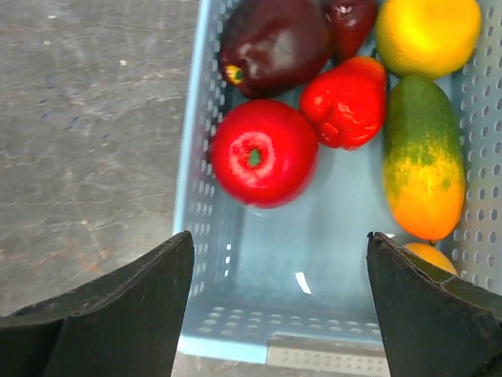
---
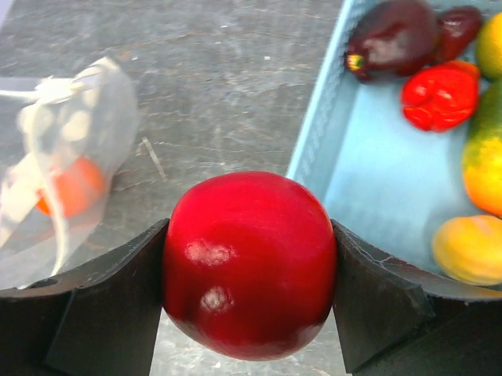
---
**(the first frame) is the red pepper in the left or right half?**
right

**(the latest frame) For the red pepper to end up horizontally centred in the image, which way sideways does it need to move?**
left

